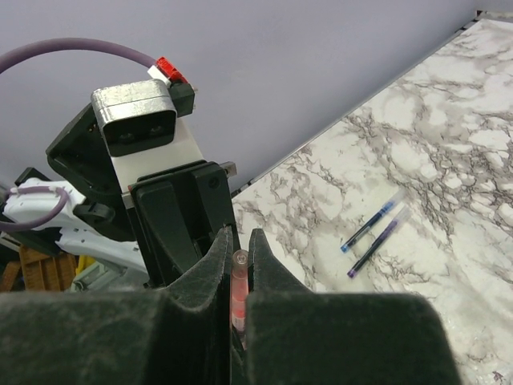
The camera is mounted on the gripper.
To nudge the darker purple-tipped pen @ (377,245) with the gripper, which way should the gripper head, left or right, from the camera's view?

Right

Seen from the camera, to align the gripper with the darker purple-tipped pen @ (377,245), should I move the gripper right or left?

Right

